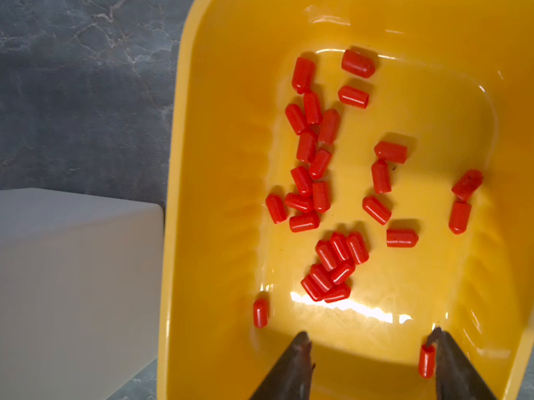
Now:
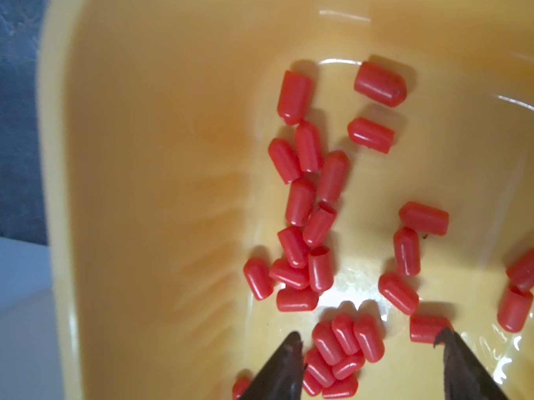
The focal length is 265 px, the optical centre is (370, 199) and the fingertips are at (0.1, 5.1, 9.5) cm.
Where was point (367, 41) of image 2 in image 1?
[348, 37]
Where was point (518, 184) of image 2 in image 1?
[452, 125]
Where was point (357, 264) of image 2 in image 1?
[346, 192]
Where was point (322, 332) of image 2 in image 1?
[322, 246]
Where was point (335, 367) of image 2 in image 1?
[333, 274]
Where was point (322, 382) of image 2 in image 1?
[323, 288]
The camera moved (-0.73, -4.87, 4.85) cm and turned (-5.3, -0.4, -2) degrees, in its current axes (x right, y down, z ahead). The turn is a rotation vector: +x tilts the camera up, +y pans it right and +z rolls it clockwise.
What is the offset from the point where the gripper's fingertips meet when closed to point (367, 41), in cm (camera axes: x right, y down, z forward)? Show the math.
Same point in image 1: (348, 37)
Lens distortion: small, but non-square pixels can throw off triangulation
Depth by eye ≈ 10.1 cm
Right of the camera ≈ -0.1 cm
Down from the camera ≈ -5.6 cm
Offset = (right, down, depth) - fingertips = (-0.1, -5.6, 10.1) - (0.1, 5.1, 9.5) = (-0.2, -10.7, 0.6) cm
Is that point where the fingertips would close? no
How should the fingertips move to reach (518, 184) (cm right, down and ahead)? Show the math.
Same point in image 1: (452, 125)
Lens distortion: small
Without the rotation = (452, 125) rotated by (5.3, 0.4, 2) degrees = (460, 101)
Disparity in y = 101 - 184 = -83 px
Pixels from centre = 101 - 199 = -98 px
Depth = (focal length · move down - pixels from centre · move ahead) / disparity = (265 · (-4.87) - (-98) · 4.85) / (-83) = (-1290.55 - (-475.3)) / (-83) = -815.25 / (-83) = 9.8 cm
Right of the camera = (x - centre x) · depth / focal length = (518 - 370) · 9.8 / 265 = 5.5 cm
Down from the camera = (y - centre y) · depth / focal length = (184 - 199) · 9.8 / 265 = -0.6 cm
Offset = (right, down, depth) - fingertips = (5.5, -0.6, 9.8) - (0.1, 5.1, 9.5) = (5.4, -5.7, 0.3) cm
Is that point where the fingertips would close? no
